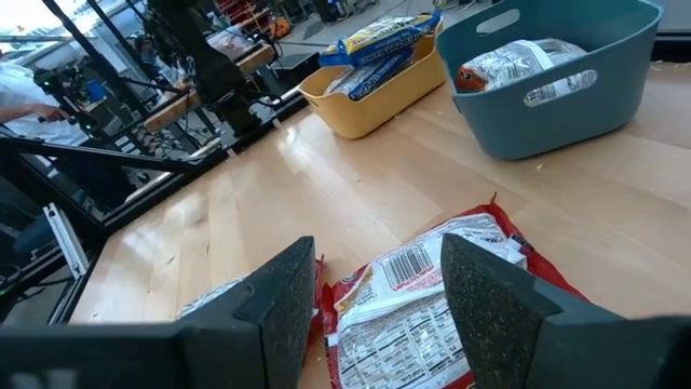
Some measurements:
- How far away from the viewer does point (555, 23) sit (millimetres)? Leave out the unit.
= 385
- Tell me how far it is between point (476, 44) and point (549, 277). Measure in millimetres. Leave out the unit.
= 328
- what is distance of point (354, 146) to the camera
Measure in millimetres. Leave out the unit.
= 480
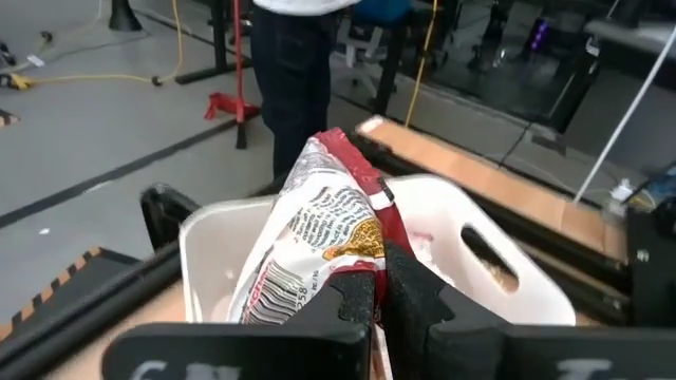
- How far away from the viewer does point (324, 44) sit (millimetres)? Leave out the unit.
= 1137
- Tell me how far it is between point (570, 274) and point (408, 116). Measure in millimetres. Leave out the unit.
= 2211
- what is distance of point (408, 116) to the camera
Measure in millimetres. Leave out the unit.
= 2407
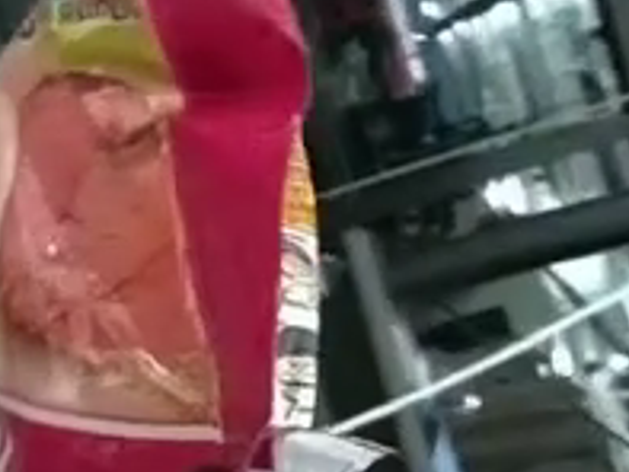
- How far away from the viewer does point (7, 113) sit (millimetres)? Leave out the unit.
= 118
- Tell me how far it is between point (132, 413) and point (362, 409). Measure in millimetres. Leave out the unit.
= 713
- what is distance of point (132, 413) to the camera
Measure in millimetres. Leave out the unit.
= 107
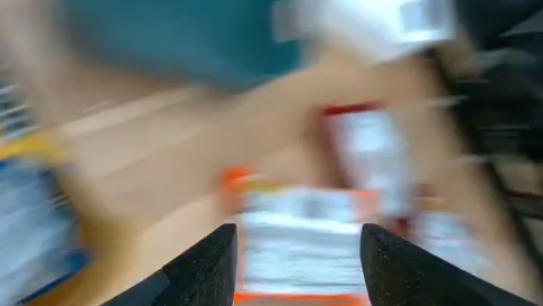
- How far away from the viewer does point (131, 235) sit (millimetres)? Leave out the unit.
= 262
- Tell me how far it is between point (209, 225) and point (155, 278). Measure in millimetres. Leave out the unit.
= 239
- what is distance of point (155, 278) to the camera
Measure in millimetres. Leave out the unit.
= 69
